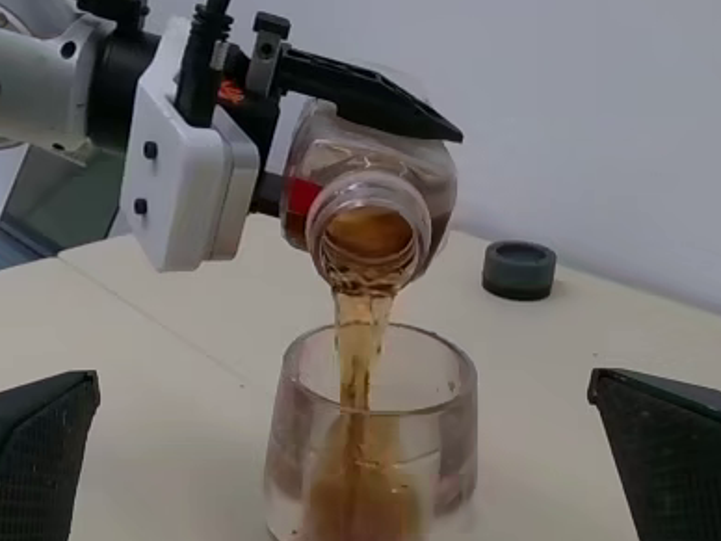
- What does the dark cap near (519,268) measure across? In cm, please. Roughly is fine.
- ~6 centimetres
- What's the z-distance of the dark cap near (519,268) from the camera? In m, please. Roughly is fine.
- ~0.63 metres
